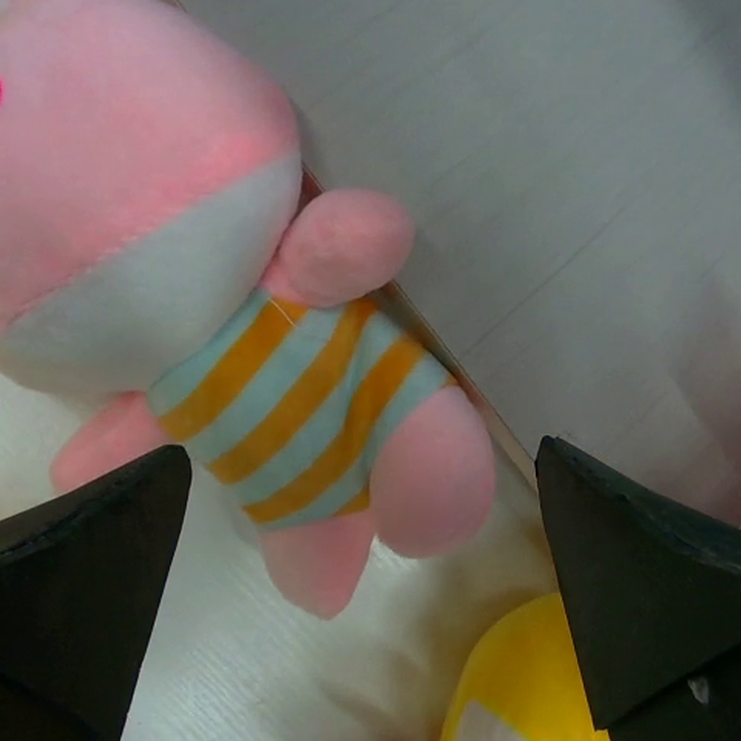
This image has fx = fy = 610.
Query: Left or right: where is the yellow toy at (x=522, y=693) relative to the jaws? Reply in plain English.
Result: Right, as far as I can tell.
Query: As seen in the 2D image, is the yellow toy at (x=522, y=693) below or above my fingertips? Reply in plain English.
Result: In the 2D image, the yellow toy at (x=522, y=693) is below the fingertips.
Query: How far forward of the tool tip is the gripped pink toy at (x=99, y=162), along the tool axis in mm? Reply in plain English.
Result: That'd be 34 mm.
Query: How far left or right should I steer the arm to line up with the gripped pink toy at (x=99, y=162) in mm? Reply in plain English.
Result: 54 mm left, more or less.
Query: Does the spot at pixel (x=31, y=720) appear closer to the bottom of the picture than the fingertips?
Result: Yes.
